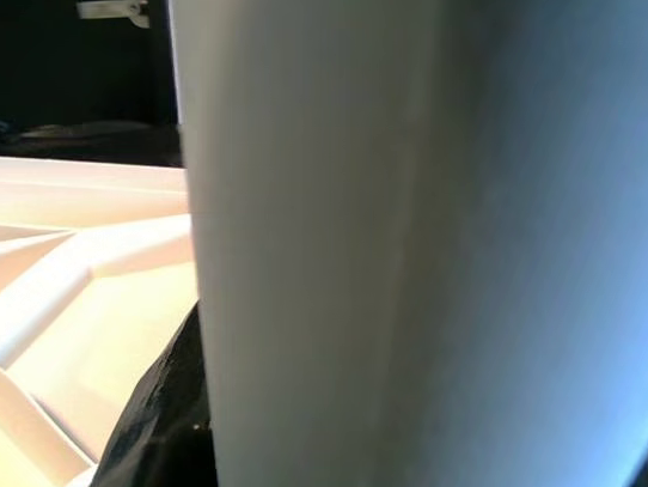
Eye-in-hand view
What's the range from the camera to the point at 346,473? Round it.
The point at 346,473 sits about 6 cm away.
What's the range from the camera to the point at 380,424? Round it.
The point at 380,424 sits about 6 cm away.
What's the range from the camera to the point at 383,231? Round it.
The point at 383,231 sits about 5 cm away.
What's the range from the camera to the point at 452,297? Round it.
The point at 452,297 sits about 5 cm away.
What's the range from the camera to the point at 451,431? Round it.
The point at 451,431 sits about 6 cm away.
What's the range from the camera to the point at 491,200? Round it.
The point at 491,200 sits about 5 cm away.
